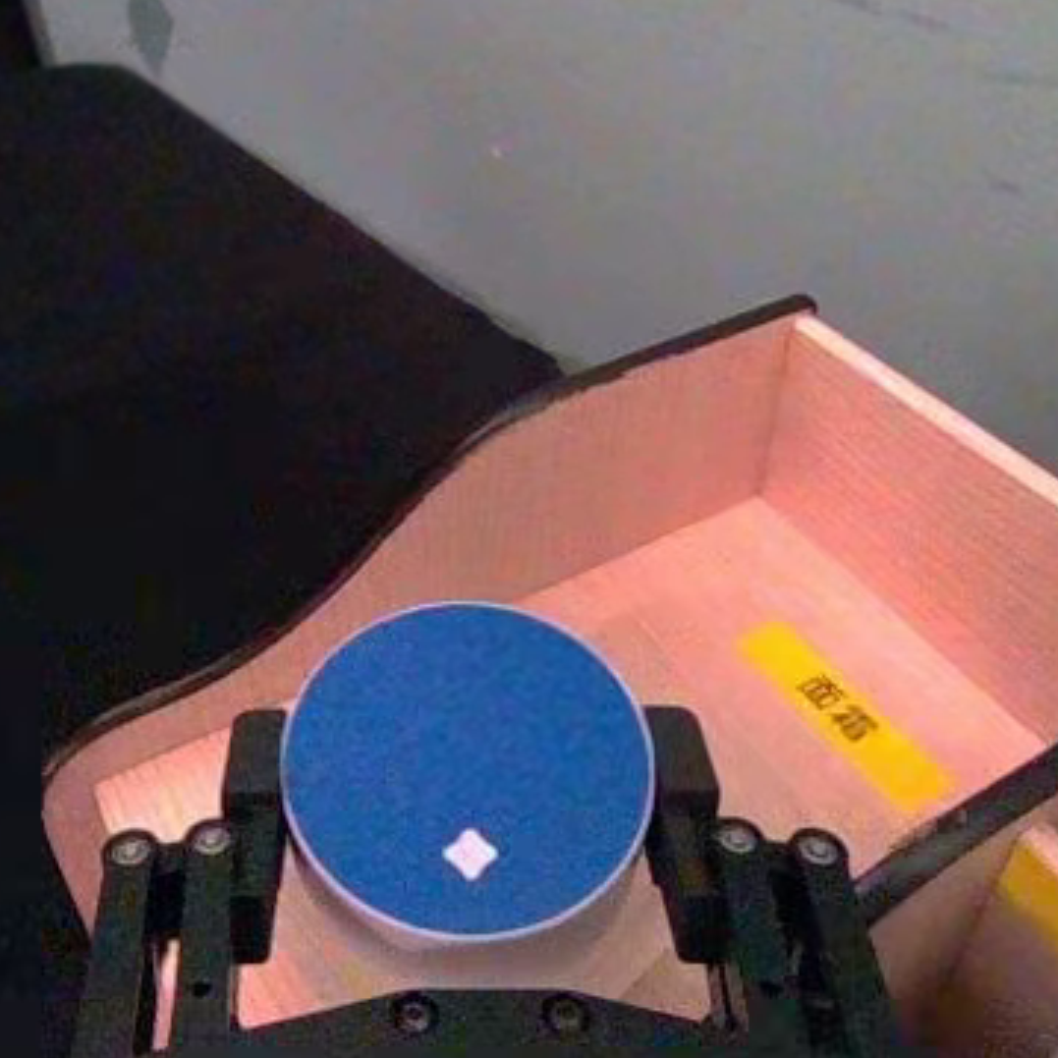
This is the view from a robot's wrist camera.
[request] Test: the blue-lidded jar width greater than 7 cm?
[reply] nope
